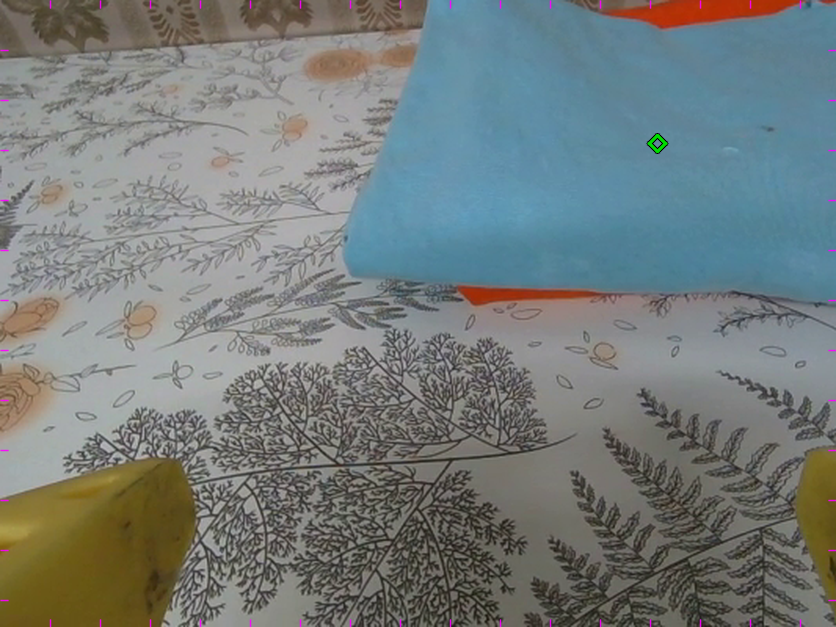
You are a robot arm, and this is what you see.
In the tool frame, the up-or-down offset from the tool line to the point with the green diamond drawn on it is 10 mm up.
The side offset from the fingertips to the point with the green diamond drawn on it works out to 65 mm to the right.
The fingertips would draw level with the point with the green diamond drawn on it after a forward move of 160 mm.
